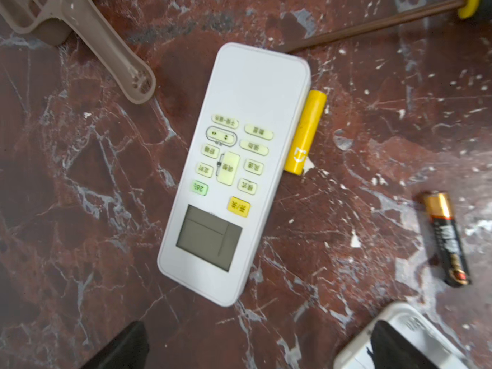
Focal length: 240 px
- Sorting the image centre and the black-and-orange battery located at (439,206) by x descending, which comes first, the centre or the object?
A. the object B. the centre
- A
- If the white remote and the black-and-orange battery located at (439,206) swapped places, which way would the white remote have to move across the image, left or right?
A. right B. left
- A
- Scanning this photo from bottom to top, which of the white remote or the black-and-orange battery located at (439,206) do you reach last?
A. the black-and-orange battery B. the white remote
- B
